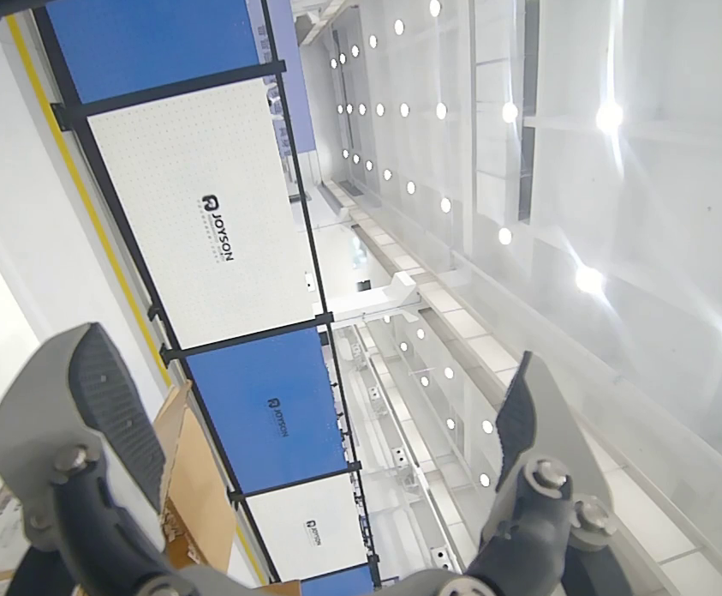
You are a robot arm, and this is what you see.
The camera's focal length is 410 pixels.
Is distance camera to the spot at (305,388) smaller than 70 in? Nope
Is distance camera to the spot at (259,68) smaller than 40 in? Nope
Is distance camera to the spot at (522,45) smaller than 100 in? Nope
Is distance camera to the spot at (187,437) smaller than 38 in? Yep
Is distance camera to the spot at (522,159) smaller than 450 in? Yep
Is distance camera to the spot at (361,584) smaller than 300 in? Yep
